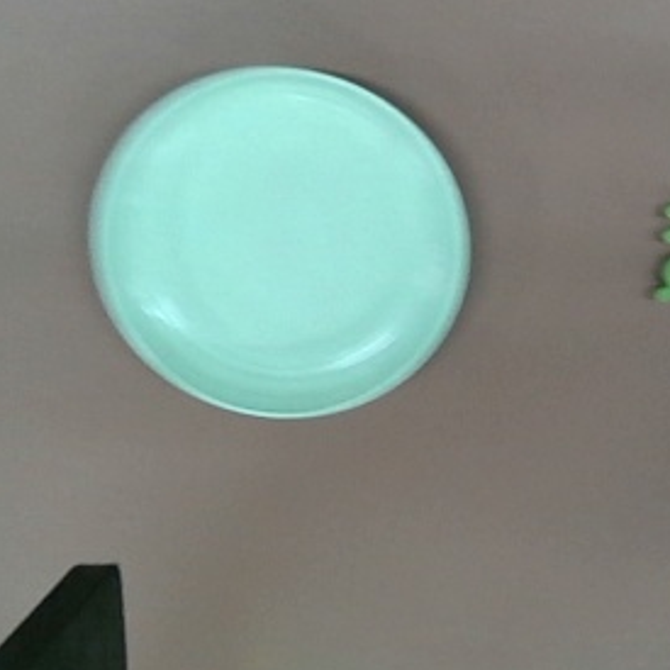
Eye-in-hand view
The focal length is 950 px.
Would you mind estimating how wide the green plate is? 20.3 centimetres
